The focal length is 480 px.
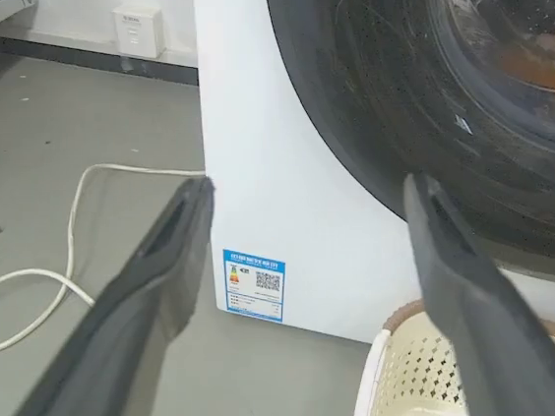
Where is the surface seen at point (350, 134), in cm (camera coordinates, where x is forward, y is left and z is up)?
(34.4, -5.2, 5.3)

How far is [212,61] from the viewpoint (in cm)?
37.1

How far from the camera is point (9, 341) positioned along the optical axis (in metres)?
0.61

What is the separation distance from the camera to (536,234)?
0.36 m

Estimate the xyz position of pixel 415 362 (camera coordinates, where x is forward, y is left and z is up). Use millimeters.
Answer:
(512, -144, -161)

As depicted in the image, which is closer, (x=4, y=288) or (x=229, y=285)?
(x=229, y=285)

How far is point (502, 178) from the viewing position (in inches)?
13.55

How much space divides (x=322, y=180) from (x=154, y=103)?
67.9cm

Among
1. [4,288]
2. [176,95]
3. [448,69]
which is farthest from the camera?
[176,95]

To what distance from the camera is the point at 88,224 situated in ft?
2.47

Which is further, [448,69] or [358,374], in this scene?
[358,374]

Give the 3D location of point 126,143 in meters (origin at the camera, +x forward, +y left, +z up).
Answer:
(0.906, 0.280, 0.121)

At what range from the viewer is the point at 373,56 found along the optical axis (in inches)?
12.12

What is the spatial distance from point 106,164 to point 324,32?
64.1 cm

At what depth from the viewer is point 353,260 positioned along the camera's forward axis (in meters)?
0.48

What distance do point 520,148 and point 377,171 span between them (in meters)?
0.11

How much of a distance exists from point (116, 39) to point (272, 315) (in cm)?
75.3

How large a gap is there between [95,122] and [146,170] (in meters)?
0.20

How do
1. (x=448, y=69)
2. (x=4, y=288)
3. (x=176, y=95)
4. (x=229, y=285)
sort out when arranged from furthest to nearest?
(x=176, y=95)
(x=4, y=288)
(x=229, y=285)
(x=448, y=69)

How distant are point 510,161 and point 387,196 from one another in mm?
94

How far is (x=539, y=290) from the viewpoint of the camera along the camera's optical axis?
1.459 ft

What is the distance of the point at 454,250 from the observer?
0.248ft
